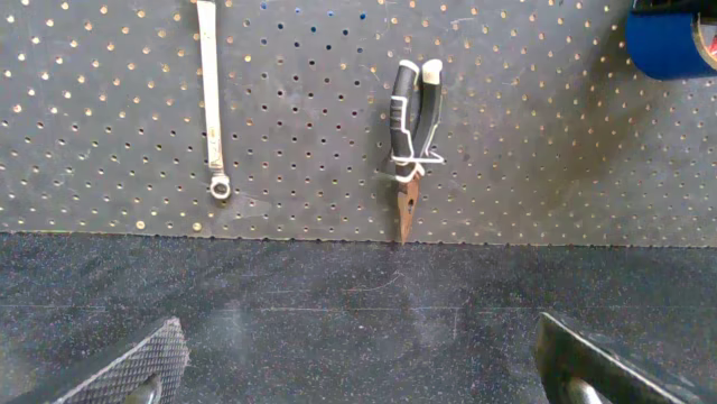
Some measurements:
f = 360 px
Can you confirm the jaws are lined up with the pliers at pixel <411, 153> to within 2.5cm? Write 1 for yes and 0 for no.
0
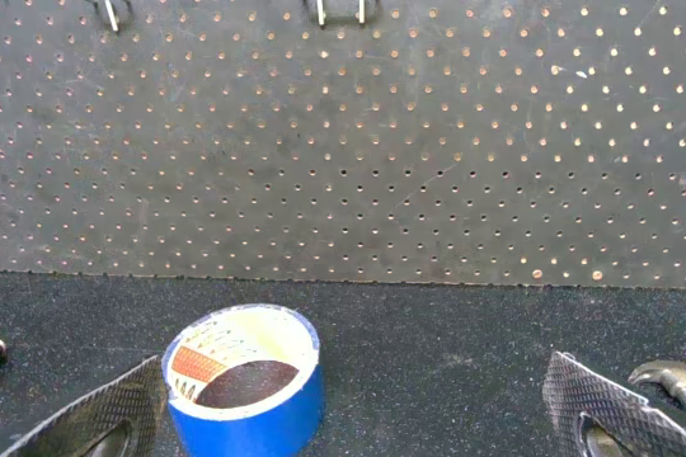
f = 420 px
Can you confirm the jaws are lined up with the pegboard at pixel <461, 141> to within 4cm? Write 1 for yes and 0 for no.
0
